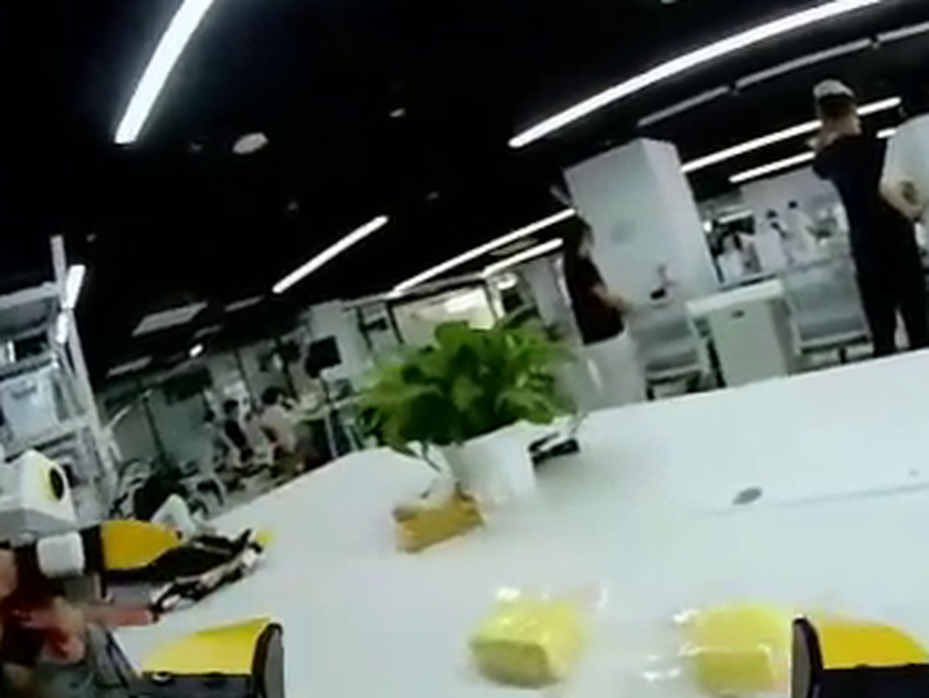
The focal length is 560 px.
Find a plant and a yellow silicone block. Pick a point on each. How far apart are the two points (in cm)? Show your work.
Plant: at (476, 380), depth ≈ 89.5 cm
Yellow silicone block: at (529, 643), depth ≈ 42.8 cm
Difference across the image ≈ 23.7 cm
Depth difference = 89.5 − 42.8 = 46.7 cm
Straight-line distance = √(difference across the image² + depth difference²) = √(23.7² + 46.7²) = 52.4 cm
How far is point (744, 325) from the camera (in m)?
3.225
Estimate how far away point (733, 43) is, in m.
3.432
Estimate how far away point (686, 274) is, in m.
5.574
